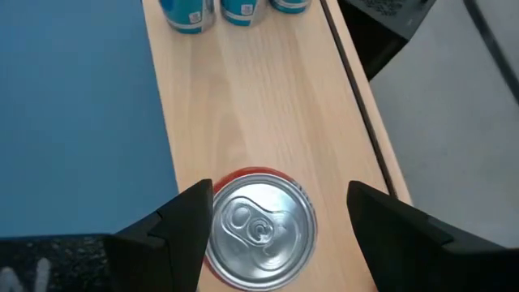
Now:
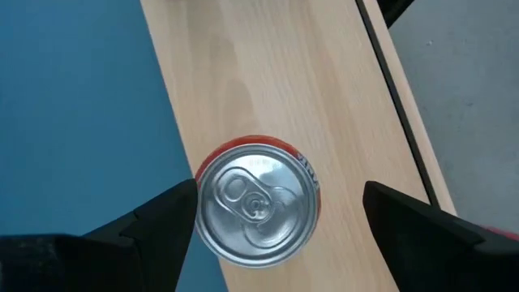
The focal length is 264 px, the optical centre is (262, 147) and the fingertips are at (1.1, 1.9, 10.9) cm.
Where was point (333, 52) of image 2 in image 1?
[319, 95]
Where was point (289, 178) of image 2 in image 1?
[288, 203]
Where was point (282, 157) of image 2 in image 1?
[280, 184]
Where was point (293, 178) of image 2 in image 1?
[291, 202]
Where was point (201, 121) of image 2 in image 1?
[195, 153]
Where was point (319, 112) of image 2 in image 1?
[304, 147]
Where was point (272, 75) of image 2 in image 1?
[263, 112]
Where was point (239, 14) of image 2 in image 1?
[238, 57]
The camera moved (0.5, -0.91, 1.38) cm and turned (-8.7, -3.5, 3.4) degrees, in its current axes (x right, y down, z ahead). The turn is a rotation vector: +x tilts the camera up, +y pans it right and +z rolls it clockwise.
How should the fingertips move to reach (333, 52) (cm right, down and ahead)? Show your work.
Same point in image 1: (319, 95)
Lens distortion: small
Without the rotation = (319, 95) rotated by (8.7, 3.5, -3.4) degrees = (334, 47)
Parallax in y = 47 − 52 = -5 px, too small to triangulate
Estimated depth ≈ 24.6 cm
Right of the camera = (x − centre x) × depth / focal length = (333 − 262) × 24.6 / 264 = 6.6 cm
Down from the camera = (y − centre y) × depth / focal length = (52 − 147) × 24.6 / 264 = -8.9 cm
Offset = (right, down, depth) − fingertips = (6.6, -8.9, 24.6) − (1.1, 1.9, 10.9) = (5.5, -10.8, 13.7) cm
Between the fingers? no
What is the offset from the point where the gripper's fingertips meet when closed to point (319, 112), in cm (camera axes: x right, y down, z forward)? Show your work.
Same point in image 1: (304, 147)
Lens distortion: small
Without the rotation = (304, 147) rotated by (8.7, 3.5, -3.4) degrees = (320, 103)
Parallax in y = 103 − 112 = -9 px, too small to triangulate
Estimated depth ≈ 24.1 cm
Right of the camera = (x − centre x) × depth / focal length = (319 − 262) × 24.1 / 264 = 5.2 cm
Down from the camera = (y − centre y) × depth / focal length = (112 − 147) × 24.1 / 264 = -3.2 cm
Offset = (right, down, depth) − fingertips = (5.2, -3.2, 24.1) − (1.1, 1.9, 10.9) = (4.1, -5.1, 13.2) cm
Between the fingers? no
